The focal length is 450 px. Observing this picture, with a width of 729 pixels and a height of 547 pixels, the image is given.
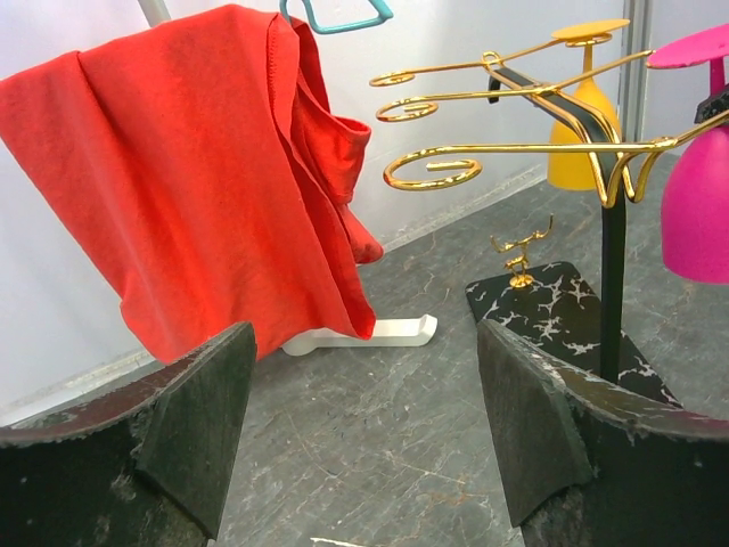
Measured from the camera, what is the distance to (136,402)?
83mm

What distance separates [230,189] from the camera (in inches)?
15.52

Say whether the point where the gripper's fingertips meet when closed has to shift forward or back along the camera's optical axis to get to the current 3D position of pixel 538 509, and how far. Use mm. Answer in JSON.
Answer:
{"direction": "back", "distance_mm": 54}

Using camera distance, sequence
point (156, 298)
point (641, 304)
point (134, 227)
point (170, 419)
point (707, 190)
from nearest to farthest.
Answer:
1. point (170, 419)
2. point (707, 190)
3. point (134, 227)
4. point (156, 298)
5. point (641, 304)

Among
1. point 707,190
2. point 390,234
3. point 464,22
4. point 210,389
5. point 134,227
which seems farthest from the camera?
point 390,234

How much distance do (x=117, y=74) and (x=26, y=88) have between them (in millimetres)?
82

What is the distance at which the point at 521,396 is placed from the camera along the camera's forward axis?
10.6 cm

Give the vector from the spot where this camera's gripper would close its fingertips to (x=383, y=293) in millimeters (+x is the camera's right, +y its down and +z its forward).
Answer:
(19, 11, 495)

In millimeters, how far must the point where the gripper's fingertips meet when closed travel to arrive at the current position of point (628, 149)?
154

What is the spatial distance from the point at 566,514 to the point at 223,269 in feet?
1.288

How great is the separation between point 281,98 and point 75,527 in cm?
31.4

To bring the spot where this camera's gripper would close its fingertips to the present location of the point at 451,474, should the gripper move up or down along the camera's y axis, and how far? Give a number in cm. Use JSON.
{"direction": "down", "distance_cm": 16.4}

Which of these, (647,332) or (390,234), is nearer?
(647,332)

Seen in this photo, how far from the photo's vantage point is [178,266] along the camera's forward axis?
1.400ft

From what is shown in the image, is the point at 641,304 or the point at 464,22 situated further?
the point at 464,22

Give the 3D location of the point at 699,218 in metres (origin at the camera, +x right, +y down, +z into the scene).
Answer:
(0.241, -0.040, 0.322)

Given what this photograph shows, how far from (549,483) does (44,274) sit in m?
0.666

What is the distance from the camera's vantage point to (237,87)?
345 mm

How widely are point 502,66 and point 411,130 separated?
248 millimetres

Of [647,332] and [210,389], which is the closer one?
[210,389]

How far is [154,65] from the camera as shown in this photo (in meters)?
0.340

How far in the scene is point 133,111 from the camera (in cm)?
35.8

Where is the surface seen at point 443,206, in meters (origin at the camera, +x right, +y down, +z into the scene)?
(0.121, -0.111, 0.748)

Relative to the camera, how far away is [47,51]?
0.459m

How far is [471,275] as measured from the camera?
24.65 inches

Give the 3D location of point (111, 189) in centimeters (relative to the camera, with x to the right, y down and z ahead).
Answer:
(-22.8, -7.3, 38.5)

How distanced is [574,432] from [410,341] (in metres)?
0.462
